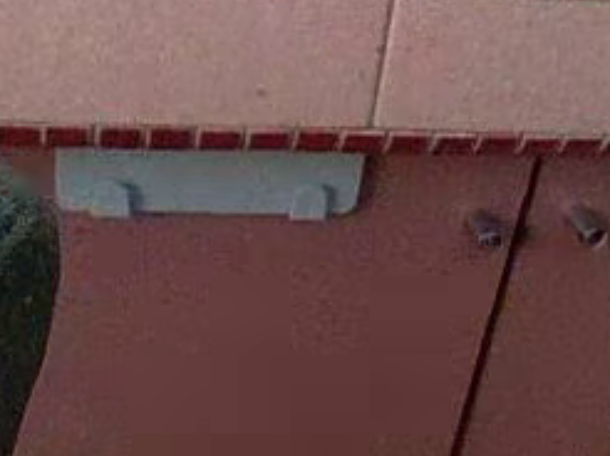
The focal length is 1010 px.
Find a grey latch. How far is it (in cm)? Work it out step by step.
Pixel: (308, 187)
Endpoints: (55, 182), (358, 186)
Size in pixels = sqrt((358 - 55)^2 + (186 - 182)^2) = 303 px
True size ≈ 13.8 cm
Depth = focal length * true size / size in pixels = 1010 * 13.8 / 303 = 46.0 cm
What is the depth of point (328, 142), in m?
0.397
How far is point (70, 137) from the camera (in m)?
0.374
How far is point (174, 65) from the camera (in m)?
0.365
